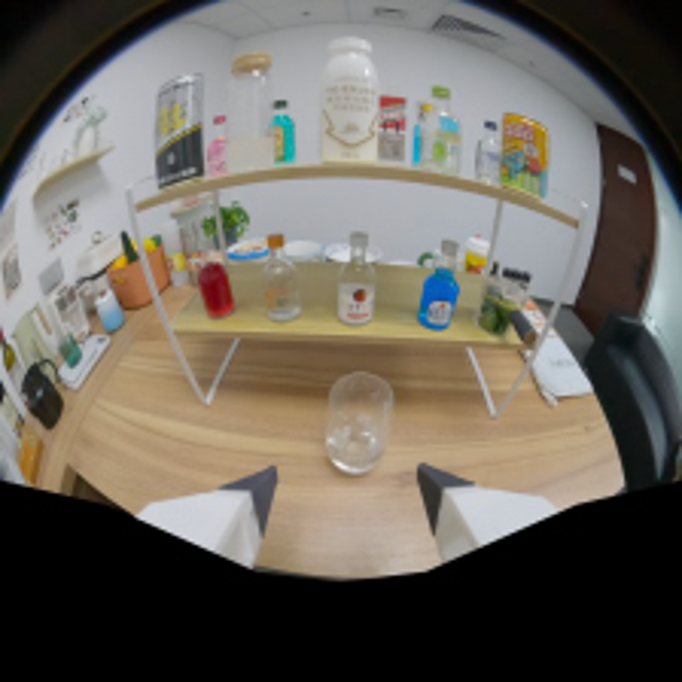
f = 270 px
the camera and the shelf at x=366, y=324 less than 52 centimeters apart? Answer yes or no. Yes
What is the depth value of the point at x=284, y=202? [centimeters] Approximately 180.3 centimeters
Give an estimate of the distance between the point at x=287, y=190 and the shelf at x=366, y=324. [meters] Approximately 1.884 meters
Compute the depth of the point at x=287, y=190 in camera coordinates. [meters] Approximately 1.741 meters
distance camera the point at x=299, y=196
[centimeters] Approximately 177.3 centimeters
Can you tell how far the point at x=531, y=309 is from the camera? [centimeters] Approximately 64.9 centimeters
